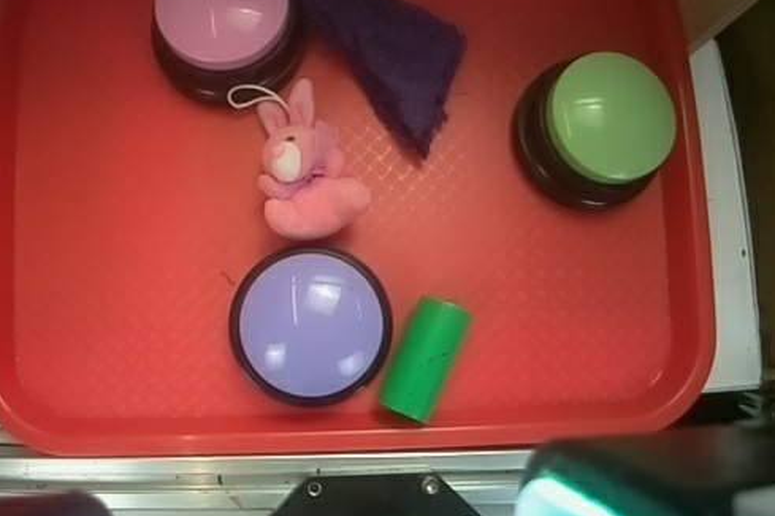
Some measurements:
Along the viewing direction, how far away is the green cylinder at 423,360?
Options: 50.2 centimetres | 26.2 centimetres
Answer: 26.2 centimetres
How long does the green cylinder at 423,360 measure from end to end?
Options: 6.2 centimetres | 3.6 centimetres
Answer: 6.2 centimetres
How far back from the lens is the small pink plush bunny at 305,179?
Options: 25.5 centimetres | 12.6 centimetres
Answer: 25.5 centimetres
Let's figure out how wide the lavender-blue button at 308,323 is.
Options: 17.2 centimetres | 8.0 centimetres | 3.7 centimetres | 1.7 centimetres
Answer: 8.0 centimetres
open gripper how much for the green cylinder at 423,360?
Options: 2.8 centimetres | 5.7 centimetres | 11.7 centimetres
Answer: 2.8 centimetres
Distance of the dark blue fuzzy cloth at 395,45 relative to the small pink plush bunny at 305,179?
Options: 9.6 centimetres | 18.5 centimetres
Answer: 9.6 centimetres
